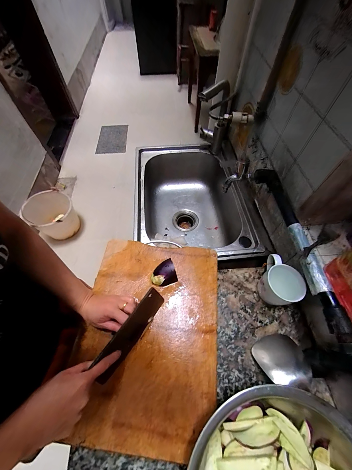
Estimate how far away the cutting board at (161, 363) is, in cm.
41.3
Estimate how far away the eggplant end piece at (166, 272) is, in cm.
45.3
